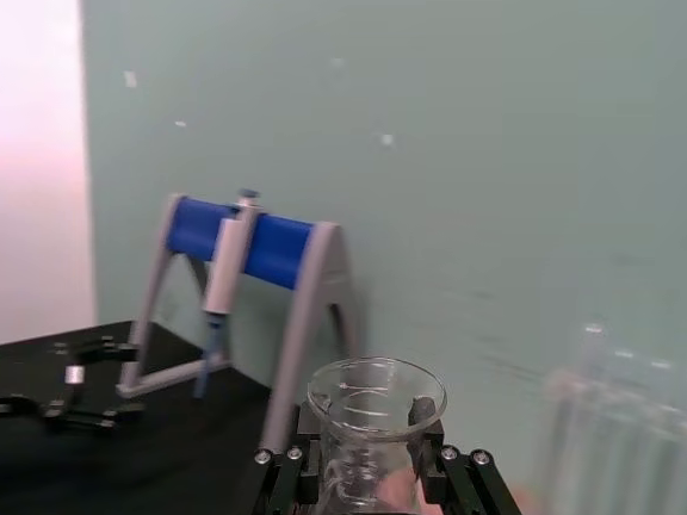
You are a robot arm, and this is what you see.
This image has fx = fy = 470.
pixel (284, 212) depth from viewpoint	62 centimeters.
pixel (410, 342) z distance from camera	51 centimeters.
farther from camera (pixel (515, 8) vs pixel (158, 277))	Pixel (158, 277).
